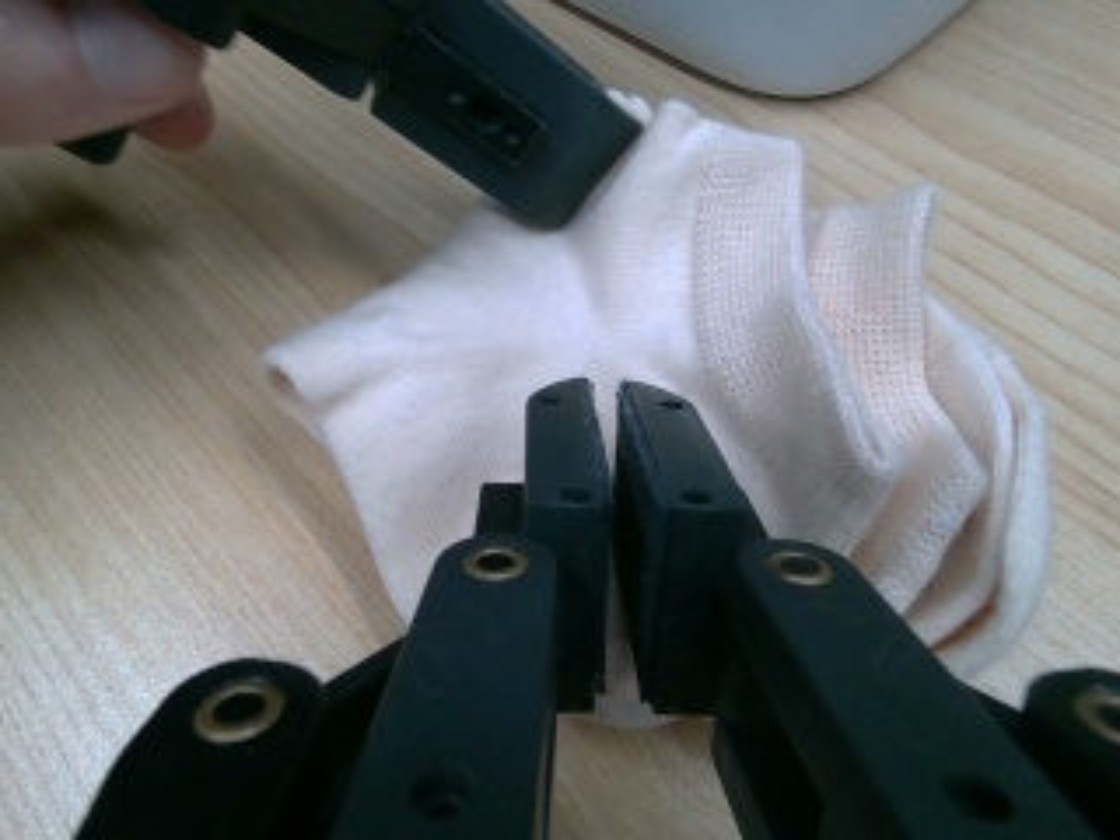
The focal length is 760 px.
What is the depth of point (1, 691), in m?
0.11
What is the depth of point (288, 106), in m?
0.17
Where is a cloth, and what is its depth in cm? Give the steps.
Pixel: (740, 299)
Opposite edges: (298, 334), (1036, 409)
Size in the image = √((1036 - 298)² + (409 - 334)²) = 742 px
Actual size ≈ 9.5 cm
Depth = focal length · actual size / size in the image = 760 · 9.5 / 742 = 9.7 cm
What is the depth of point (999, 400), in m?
0.09
